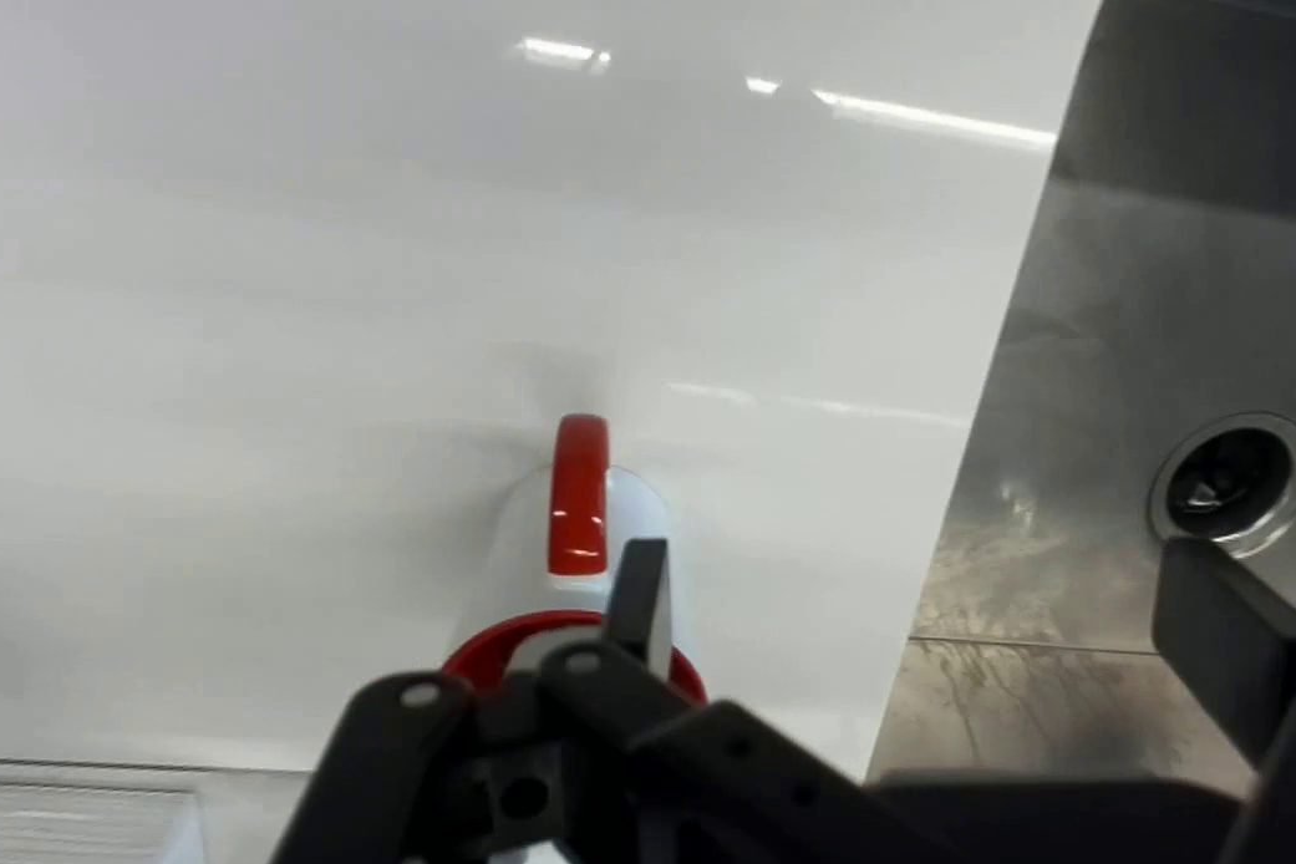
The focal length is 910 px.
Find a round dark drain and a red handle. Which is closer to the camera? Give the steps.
Round dark drain: pixel (1230, 477), depth ≈ 62.0 cm
Red handle: pixel (577, 508), depth ≈ 26.7 cm
Depths: 26.7 < 62.0
Answer: red handle
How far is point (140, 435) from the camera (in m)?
0.349
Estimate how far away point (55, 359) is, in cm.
33.3
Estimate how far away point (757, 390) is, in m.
0.363
